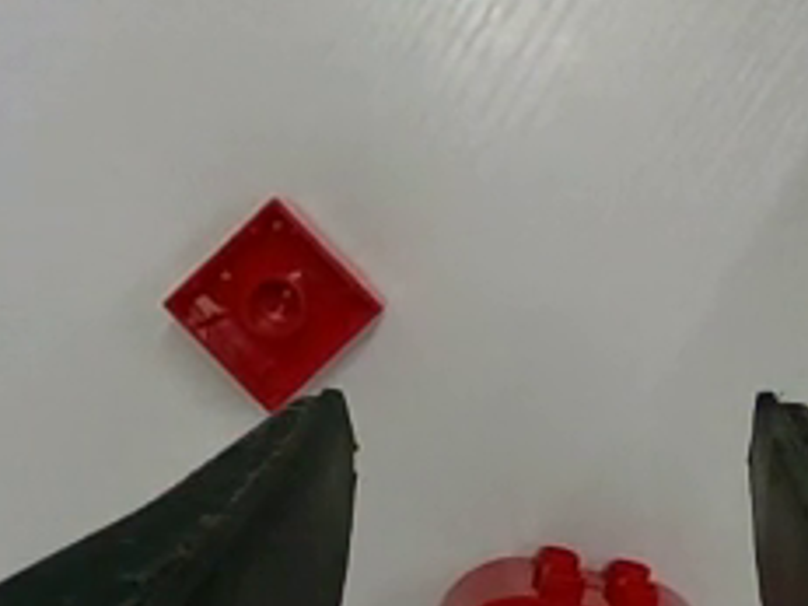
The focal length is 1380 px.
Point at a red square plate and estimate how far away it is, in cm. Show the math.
Location: (274, 303)
Opposite edges: (218, 360), (335, 249)
Span in the image = sqrt((335 - 218)^2 + (360 - 249)^2) = 161 px
True span: about 3.3 cm
Distance = focal length * true span / span in the image = 1380 * 3.3 / 161 = 28.3 cm
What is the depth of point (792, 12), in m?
0.307
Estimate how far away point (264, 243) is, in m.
0.278
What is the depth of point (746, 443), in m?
0.310
